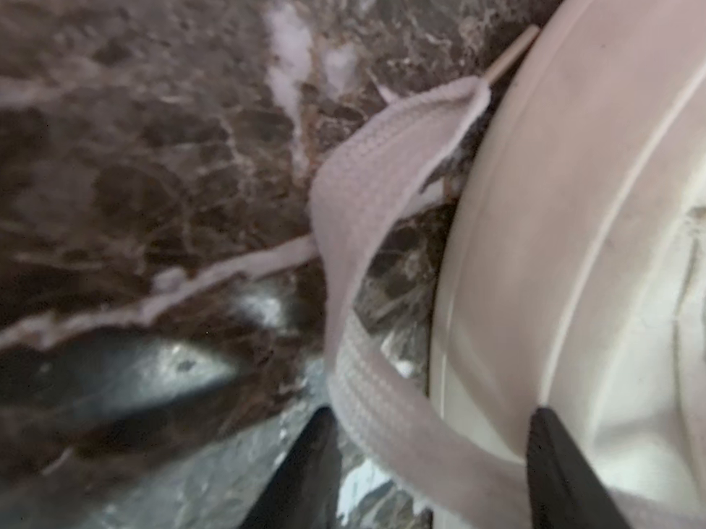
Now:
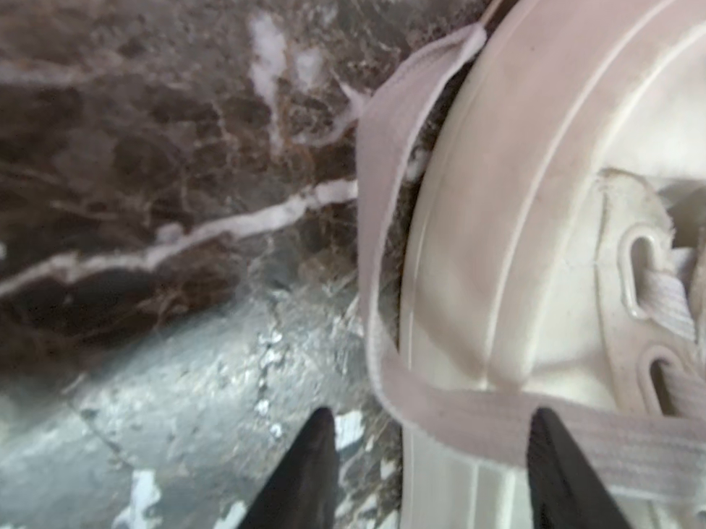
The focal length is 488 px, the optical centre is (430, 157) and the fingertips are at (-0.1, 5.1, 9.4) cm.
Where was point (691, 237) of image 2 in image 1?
out of view
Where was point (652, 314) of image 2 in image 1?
out of view
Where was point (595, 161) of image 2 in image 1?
[686, 199]
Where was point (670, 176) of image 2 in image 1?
out of view
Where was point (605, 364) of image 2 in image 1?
[680, 431]
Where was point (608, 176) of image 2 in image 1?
[701, 217]
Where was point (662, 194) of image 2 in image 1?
out of view
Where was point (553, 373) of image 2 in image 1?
[616, 442]
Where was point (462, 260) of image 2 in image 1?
[508, 311]
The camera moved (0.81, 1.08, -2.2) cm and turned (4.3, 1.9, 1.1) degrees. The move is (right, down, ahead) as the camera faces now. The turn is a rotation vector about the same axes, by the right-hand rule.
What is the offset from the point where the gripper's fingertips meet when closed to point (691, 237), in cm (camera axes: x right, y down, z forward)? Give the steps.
Same point in image 1: out of view, so can't triangulate
Depth by eye ≈ 13.7 cm
Right of the camera ≈ 7.4 cm
Down from the camera ≈ 2.1 cm
Offset = (right, down, depth) − fingertips = (7.4, 2.1, 13.7) − (-0.1, 5.1, 9.4) = (7.5, -3.0, 4.3) cm
Would closing now pinch that exact spot? no
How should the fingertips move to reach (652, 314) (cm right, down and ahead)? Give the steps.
Same point in image 1: out of view, so can't triangulate
Depth by eye ≈ 12.2 cm
Right of the camera ≈ 5.6 cm
Down from the camera ≈ 3.7 cm
Offset = (right, down, depth) − fingertips = (5.6, 3.7, 12.2) − (-0.1, 5.1, 9.4) = (5.7, -1.4, 2.8) cm
Would closing now pinch that exact spot? no
